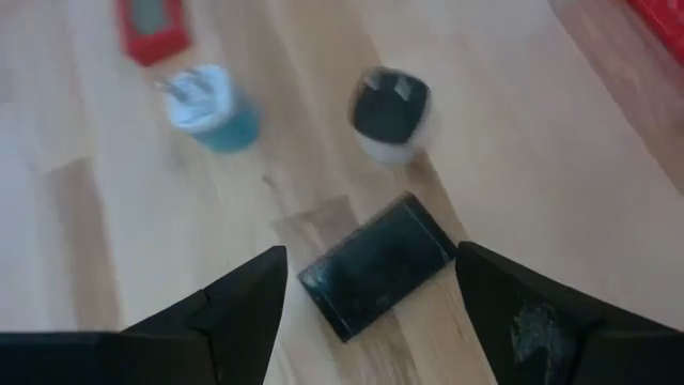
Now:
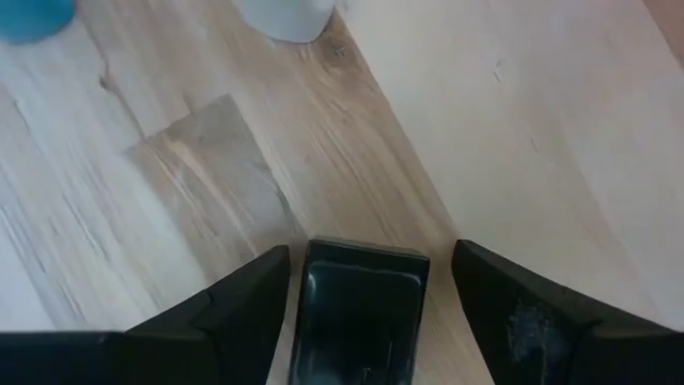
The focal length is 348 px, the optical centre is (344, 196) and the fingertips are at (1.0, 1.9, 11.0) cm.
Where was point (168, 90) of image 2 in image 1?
[306, 188]
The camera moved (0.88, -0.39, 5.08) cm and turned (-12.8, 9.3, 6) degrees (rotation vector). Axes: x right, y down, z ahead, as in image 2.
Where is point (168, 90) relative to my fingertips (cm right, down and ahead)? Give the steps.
Match in image 1: (306, 188)
Lens distortion: small
Without the rotation = (306, 188) rotated by (12.8, -9.3, -6) degrees = (240, 114)
Shift in x = 240 - 168 = 72 px
Pixels from centre = 240 - 344 = -104 px
Depth = (focal length * move right - pixels from centre * move ahead) / shift = (348 * 0.88 - (-104) * 5.08) / 72 = (306.24 - (-528.32)) / 72 = 834.56 / 72 = 11.6 cm
Right of the camera = (x - centre x) * depth / focal length = (168 - 344) * 11.6 / 348 = -5.9 cm
Down from the camera = (y - centre y) * depth / focal length = (90 - 196) * 11.6 / 348 = -3.5 cm
From the fingertips = (right, down, depth) - fingertips = (-5.9, -3.5, 11.6) - (1.0, 1.9, 11.0) = (-6.9, -5.4, 0.6) cm
If I closed now, would that point be between the fingertips? no
